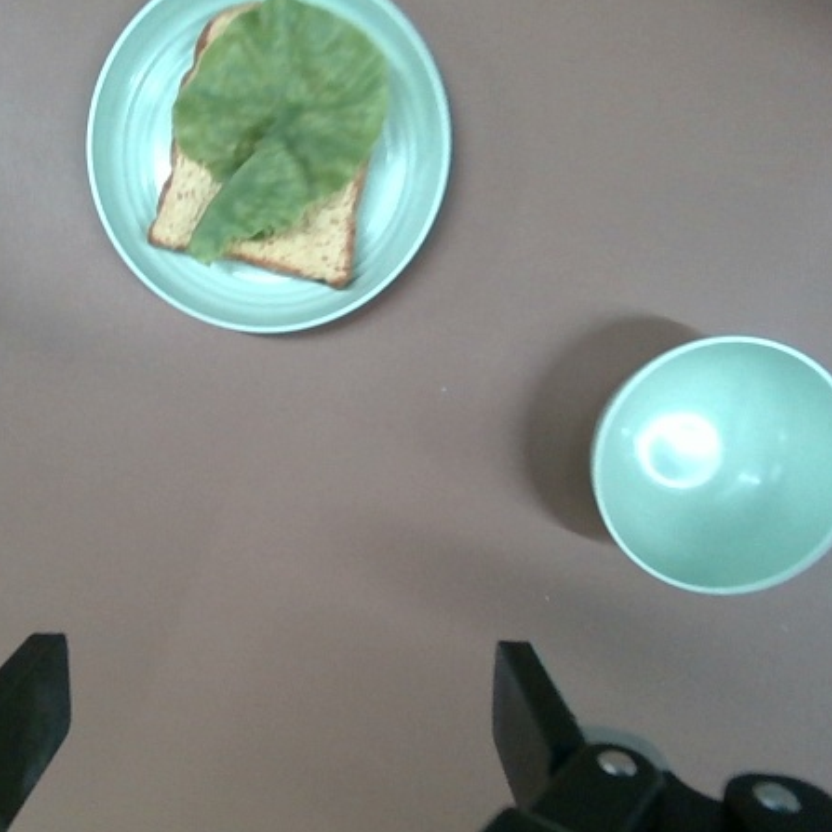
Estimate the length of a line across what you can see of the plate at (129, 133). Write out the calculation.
Physical size ≈ 19.9 cm
Edges: (88, 144), (451, 144)
Size in the image = 451 − 88 = 363 px
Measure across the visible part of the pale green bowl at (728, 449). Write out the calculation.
Physical size ≈ 13.4 cm
Edges: (728, 337), (728, 592)
Size in the image = 592 − 337 = 255 px
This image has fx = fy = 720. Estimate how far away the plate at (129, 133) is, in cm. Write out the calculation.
Distance = focal length × physical size ÷ size in the image = 720 × 19.9 ÷ 363 = 39.5 cm
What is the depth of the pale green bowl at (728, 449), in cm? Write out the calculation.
Distance = focal length × physical size ÷ size in the image = 720 × 13.4 ÷ 255 = 37.8 cm
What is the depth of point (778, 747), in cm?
44.1
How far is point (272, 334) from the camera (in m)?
0.429
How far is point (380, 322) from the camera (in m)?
0.423
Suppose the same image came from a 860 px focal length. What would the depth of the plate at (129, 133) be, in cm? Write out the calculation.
Distance = focal length × physical size ÷ size in the image = 860 × 19.9 ÷ 363 = 47.1 cm
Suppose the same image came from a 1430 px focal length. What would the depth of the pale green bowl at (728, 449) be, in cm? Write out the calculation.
Distance = focal length × physical size ÷ size in the image = 1430 × 13.4 ÷ 255 = 75.1 cm
